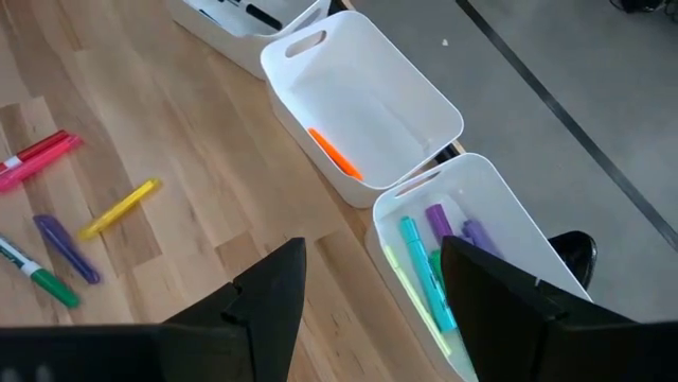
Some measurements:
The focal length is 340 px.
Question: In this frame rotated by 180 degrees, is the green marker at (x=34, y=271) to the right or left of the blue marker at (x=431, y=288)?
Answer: Right

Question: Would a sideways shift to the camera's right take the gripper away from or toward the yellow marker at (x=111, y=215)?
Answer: Away from

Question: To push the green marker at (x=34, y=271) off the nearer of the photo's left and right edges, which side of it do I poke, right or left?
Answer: Right

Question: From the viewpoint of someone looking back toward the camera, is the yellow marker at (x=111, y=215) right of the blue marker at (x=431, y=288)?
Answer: Yes

